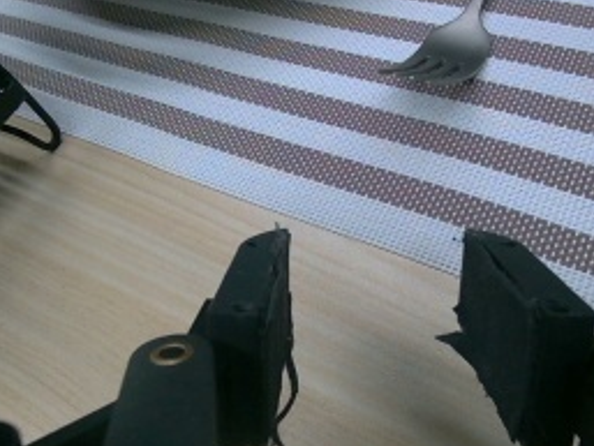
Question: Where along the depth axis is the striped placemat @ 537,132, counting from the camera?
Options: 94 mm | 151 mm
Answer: 151 mm

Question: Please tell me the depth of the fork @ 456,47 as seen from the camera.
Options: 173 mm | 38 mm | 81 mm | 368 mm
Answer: 173 mm

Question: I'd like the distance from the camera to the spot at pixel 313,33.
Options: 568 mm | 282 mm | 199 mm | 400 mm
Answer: 199 mm

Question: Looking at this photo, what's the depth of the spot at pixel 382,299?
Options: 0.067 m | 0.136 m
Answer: 0.136 m

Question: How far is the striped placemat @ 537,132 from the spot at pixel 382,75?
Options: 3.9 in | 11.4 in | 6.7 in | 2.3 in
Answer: 2.3 in

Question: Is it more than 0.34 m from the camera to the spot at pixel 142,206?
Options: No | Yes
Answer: No

